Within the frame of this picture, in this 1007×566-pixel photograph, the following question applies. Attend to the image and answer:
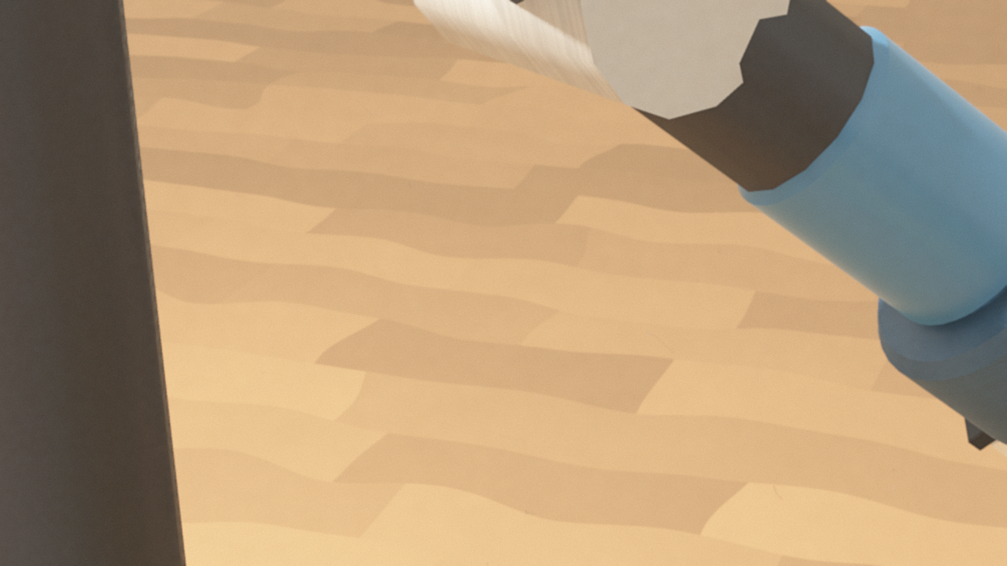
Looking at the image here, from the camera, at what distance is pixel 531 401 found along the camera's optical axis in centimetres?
90.1

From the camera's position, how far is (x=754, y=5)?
0.434 meters

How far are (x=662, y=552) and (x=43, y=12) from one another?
22.23 inches

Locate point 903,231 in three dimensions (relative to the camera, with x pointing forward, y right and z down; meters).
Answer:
(0.461, 0.101, -0.013)

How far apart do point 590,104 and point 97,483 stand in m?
1.103

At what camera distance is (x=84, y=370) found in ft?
0.843

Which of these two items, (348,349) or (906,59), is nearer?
(906,59)

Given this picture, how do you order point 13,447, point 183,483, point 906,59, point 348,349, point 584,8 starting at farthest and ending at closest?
point 348,349
point 183,483
point 906,59
point 584,8
point 13,447

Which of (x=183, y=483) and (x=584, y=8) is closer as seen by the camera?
(x=584, y=8)

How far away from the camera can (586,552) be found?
2.523ft

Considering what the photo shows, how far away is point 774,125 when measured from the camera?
1.463 feet

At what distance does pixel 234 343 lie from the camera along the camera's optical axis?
97.2 cm

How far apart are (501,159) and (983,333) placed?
783 mm

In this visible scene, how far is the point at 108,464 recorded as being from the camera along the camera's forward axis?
0.264 m

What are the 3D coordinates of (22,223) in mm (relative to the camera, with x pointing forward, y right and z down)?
(244, -64, -8)

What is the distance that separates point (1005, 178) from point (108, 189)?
0.281m

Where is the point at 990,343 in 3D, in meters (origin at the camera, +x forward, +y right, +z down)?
(0.470, 0.125, 0.015)

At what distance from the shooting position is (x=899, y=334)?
0.504 meters

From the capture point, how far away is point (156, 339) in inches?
10.82

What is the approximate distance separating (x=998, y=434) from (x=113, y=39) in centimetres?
32.2

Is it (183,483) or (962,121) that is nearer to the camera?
(962,121)

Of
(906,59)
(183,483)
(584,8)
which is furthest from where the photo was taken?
(183,483)

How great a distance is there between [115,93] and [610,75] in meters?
0.179
